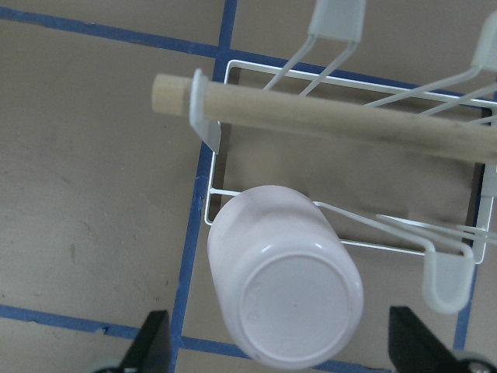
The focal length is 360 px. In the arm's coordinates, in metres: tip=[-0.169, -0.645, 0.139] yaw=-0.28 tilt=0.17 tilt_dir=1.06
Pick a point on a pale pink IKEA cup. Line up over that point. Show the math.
Pale pink IKEA cup: pixel (285, 303)
Where the gripper would land: (276, 316)
Error right in the picture ≈ 0.002 m
Error up in the picture ≈ 0.012 m
Picture right, in the arm's axes = (cos(yaw), sin(yaw)) = (cos(-0.28), sin(-0.28)) = (0.961, -0.276)
Picture up, in the arm's axes = (-sin(yaw), cos(yaw)) = (0.276, 0.961)
Move = error right · picture right + error up · picture up = 0.002 · (0.961, -0.276) + 0.012 · (0.276, 0.961) = (0.005, 0.011) m
Target = tip + move = (-0.169, -0.645) + (0.005, 0.011) = (-0.164, -0.634) m
Length of the move = √(0.005² + 0.011²) = 0.012 m
Lined up to begin with (within 0.02 m)? 0.012 < 0.02, so yes
